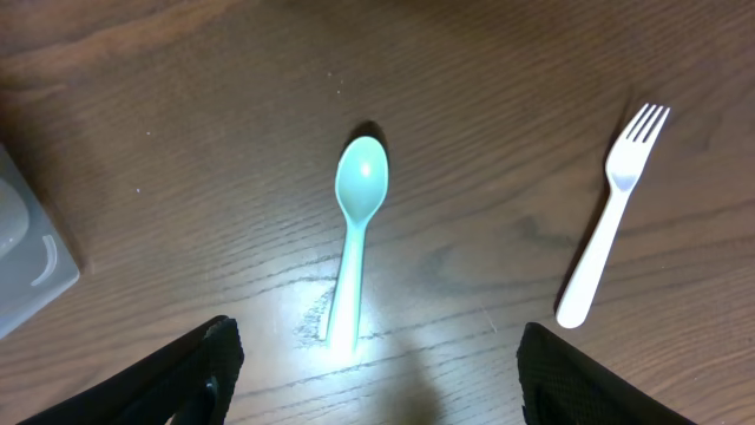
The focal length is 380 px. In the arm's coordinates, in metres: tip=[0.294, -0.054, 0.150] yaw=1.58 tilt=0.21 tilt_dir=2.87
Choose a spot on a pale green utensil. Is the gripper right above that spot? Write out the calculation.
Pale green utensil: pixel (362, 164)
Going straight down, the gripper lands at: (361, 212)
Offset right in the image ≈ 0.001 m
Offset up in the image ≈ 0.030 m
Image right, in the arm's axes = (cos(yaw), sin(yaw)) = (cos(1.58), sin(1.58)) = (-0.009, 1.000)
Image up, in the arm's axes = (-sin(yaw), cos(yaw)) = (-1.000, -0.009)
Move = offset right × image right + offset up × image up = 0.001 × (-0.009, 1.000) + 0.030 × (-1.000, -0.009) = (-0.030, 0.001) m
Goal = tip + move = (0.294, -0.054) + (-0.030, 0.001) = (0.264, -0.053) m
Length of the move = √((-0.030)² + 0.001²) = 0.030 m
Lined up (within 0.02 m)? 0.030 ≥ 0.02, so no
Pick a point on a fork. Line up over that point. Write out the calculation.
Fork: pixel (630, 151)
Going straight down, the gripper lands at: (361, 212)
Offset right in the image ≈ 0.172 m
Offset up in the image ≈ 0.038 m
Image right, in the arm's axes = (cos(yaw), sin(yaw)) = (cos(1.58), sin(1.58)) = (-0.009, 1.000)
Image up, in the arm's axes = (-sin(yaw), cos(yaw)) = (-1.000, -0.009)
Move = offset right × image right + offset up × image up = 0.172 × (-0.009, 1.000) + 0.038 × (-1.000, -0.009) = (-0.040, 0.172) m
Goal = tip + move = (0.294, -0.054) + (-0.040, 0.172) = (0.254, 0.118) m
Length of the move = √((-0.040)² + 0.172²) = 0.177 m
Already lined up (within 0.02 m)? 0.177 ≥ 0.02, so no
